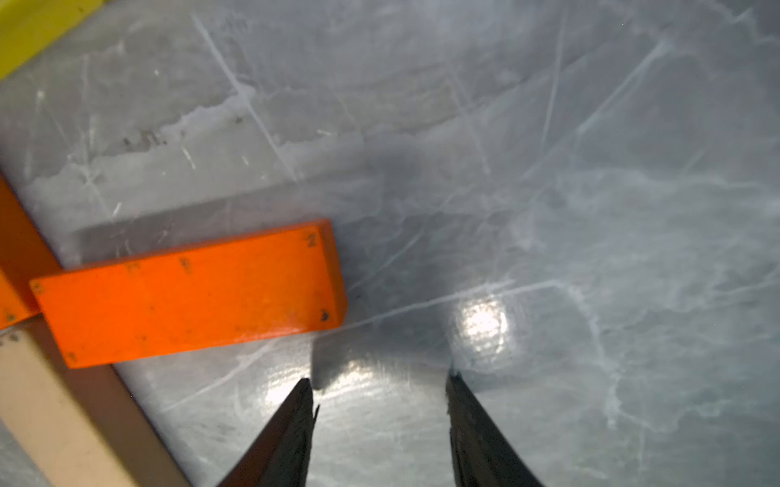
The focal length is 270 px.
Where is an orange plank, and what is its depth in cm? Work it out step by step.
Location: (256, 286)
Edge pixels: (179, 249), (200, 348)
Apparent size = √((200 - 179)² + (348 - 249)²) = 101 px
Physical size ≈ 2.9 cm
Distance = focal length × physical size / apparent size = 270 × 2.9 / 101 = 7.8 cm
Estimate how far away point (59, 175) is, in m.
0.09
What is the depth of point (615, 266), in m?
0.09
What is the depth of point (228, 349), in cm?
10.0
